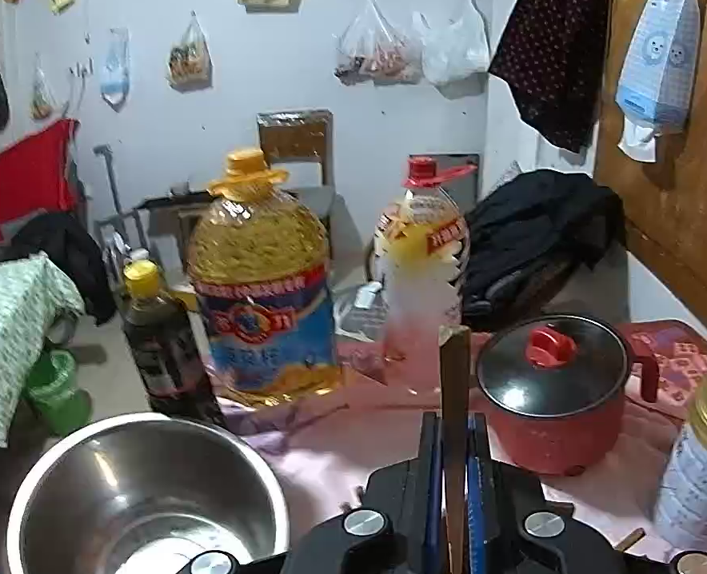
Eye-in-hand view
Q: What depth does the camera see the spot at [455, 70] at (centimetres)? Return JSON.
A: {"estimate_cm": 219.0}
Q: Is the spot at [409, 428] in front of the spot at [83, 492], as seen from the camera? Return JSON.
A: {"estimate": false}
Q: Tell me: the spot at [91, 219] or the spot at [424, 41], which is nearer the camera? Return JSON.
A: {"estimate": "spot at [424, 41]"}
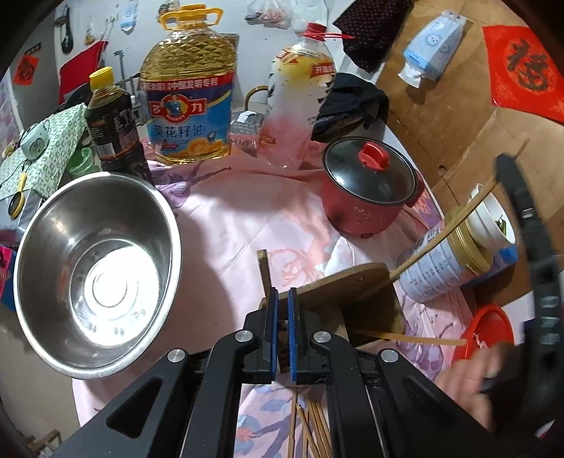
Q: What depth does the camera see the spot at [303, 235] at (centimetres)? Return JSON.
A: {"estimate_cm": 38.8}
Q: Is the spot at [423, 356] in front of the spot at [418, 167], as seen from the camera? Return JSON.
A: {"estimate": true}
Q: Tell me: the spot at [229, 197] or the spot at [424, 133], which is nearer the camera? Return JSON.
A: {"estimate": "spot at [229, 197]"}
